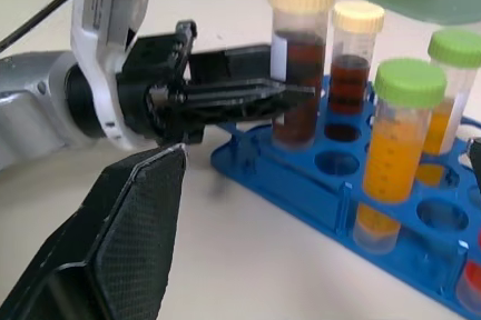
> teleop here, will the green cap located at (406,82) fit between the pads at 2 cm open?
no
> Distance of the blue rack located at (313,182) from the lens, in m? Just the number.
0.276
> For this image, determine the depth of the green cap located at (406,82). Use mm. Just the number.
215
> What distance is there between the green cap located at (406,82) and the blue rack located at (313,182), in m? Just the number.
0.091
